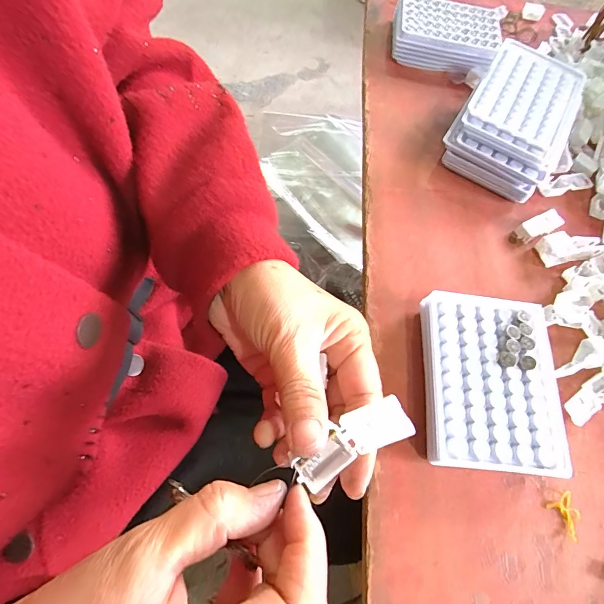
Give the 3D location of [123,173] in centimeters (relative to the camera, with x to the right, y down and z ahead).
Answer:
(-10.7, -7.7, 22.6)

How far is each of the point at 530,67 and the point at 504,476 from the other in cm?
40.9

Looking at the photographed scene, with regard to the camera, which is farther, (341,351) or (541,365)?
(541,365)

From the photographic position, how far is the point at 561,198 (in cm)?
39.3

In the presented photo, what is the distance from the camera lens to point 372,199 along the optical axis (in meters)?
0.367

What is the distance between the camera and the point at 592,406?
0.301 meters

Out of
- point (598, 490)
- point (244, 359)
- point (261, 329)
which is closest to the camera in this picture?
point (261, 329)

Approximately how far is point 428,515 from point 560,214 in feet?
1.043

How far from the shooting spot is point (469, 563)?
0.252m

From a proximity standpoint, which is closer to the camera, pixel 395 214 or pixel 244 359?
pixel 244 359

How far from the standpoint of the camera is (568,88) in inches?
15.30

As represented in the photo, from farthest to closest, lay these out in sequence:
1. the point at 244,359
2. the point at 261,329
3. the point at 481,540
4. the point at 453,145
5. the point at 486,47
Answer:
1. the point at 486,47
2. the point at 453,145
3. the point at 481,540
4. the point at 244,359
5. the point at 261,329

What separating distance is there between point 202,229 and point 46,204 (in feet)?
0.232

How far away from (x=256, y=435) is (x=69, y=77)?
0.190 meters

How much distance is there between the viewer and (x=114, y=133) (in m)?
0.204

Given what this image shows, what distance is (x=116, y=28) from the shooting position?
0.230 metres

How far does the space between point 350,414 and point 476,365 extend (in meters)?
0.164

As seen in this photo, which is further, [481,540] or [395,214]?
[395,214]

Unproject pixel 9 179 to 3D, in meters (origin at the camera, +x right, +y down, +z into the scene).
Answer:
(-0.119, -0.050, 0.153)

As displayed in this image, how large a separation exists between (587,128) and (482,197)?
0.496ft

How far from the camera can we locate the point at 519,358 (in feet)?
0.938

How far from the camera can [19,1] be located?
0.151 metres

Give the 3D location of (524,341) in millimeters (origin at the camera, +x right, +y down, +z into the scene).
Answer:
(171, 30, 289)
